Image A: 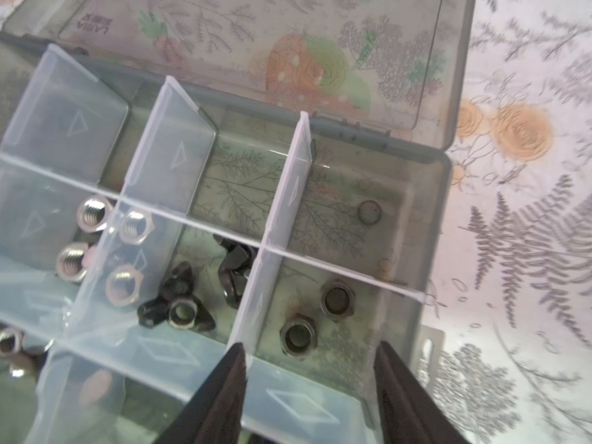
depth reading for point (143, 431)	163mm
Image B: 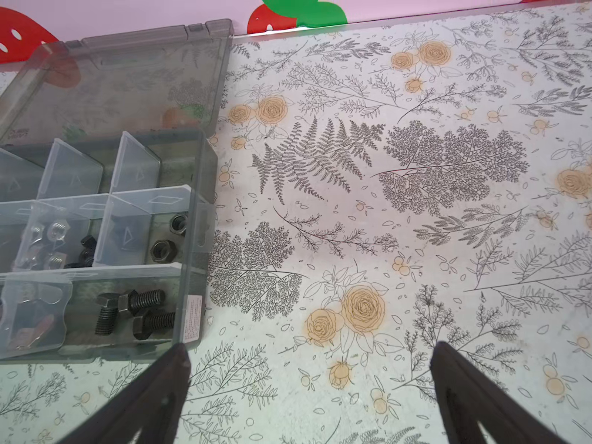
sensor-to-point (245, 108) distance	316mm
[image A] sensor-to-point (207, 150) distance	179mm
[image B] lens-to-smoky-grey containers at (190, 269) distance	214mm
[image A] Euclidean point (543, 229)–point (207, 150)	228mm
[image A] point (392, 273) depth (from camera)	156mm
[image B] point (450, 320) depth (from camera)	214mm
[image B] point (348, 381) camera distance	214mm
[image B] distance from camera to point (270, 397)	220mm
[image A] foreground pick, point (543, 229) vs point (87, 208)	point (543, 229)
